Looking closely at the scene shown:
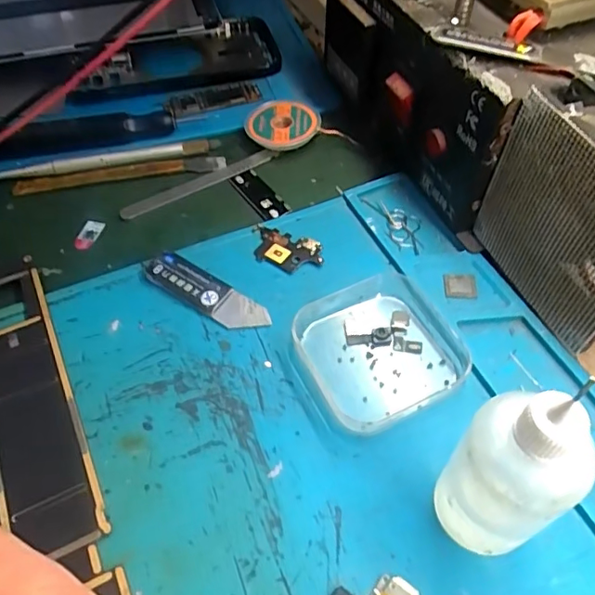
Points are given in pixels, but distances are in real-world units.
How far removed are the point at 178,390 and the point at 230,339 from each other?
32mm

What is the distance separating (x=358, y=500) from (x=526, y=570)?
6.1 cm

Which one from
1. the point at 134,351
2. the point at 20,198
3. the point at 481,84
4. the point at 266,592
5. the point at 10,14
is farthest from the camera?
the point at 10,14

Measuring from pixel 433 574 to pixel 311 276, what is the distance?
13.8 centimetres

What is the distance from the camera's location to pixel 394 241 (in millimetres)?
276

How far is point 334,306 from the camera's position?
0.804ft

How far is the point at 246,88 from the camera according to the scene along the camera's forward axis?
13.82 inches

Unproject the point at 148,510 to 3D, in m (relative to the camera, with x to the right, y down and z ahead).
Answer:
(-0.056, 0.080, 0.200)

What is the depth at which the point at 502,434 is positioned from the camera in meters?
0.151

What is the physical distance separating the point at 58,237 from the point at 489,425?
23.3 cm

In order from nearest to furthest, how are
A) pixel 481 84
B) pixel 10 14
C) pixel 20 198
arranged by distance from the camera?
pixel 481 84 < pixel 20 198 < pixel 10 14

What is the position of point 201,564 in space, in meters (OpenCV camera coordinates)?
(-0.034, 0.094, 0.187)

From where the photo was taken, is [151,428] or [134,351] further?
[134,351]

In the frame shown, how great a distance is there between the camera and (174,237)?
0.918ft

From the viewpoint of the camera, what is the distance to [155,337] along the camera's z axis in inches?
9.63

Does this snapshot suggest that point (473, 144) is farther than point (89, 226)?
No

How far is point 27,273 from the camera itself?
263 mm

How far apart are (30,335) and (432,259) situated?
193mm

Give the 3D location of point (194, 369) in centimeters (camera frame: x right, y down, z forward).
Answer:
(-4.5, 3.2, 23.3)

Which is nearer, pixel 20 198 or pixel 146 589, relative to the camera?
pixel 146 589

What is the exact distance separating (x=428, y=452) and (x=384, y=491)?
0.023 m

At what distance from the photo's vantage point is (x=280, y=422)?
0.717ft

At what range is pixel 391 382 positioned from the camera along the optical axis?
0.744 feet
